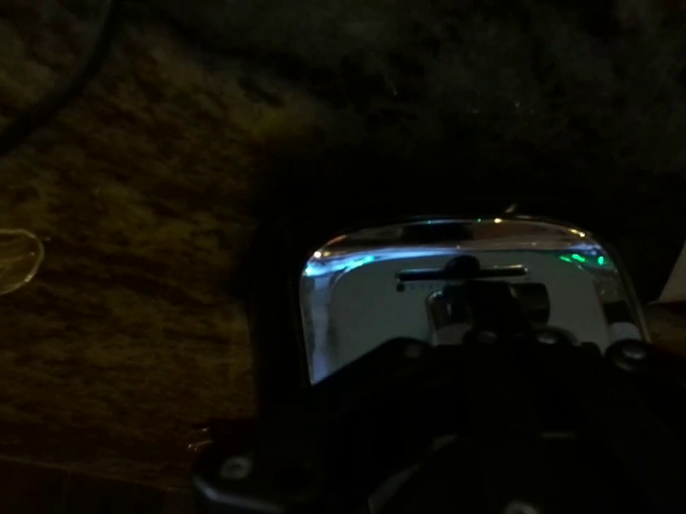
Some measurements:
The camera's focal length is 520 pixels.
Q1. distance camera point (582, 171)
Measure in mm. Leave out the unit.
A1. 244

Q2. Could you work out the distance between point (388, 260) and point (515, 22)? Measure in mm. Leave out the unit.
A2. 99

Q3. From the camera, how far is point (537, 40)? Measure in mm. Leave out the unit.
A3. 191

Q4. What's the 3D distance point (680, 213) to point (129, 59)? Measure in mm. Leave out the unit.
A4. 275

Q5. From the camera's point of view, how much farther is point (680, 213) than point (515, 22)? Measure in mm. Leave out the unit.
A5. 88

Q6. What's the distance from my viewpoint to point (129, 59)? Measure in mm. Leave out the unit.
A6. 190

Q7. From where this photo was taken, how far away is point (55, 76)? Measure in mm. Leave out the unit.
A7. 194

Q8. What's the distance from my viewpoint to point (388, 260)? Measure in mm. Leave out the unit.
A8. 206

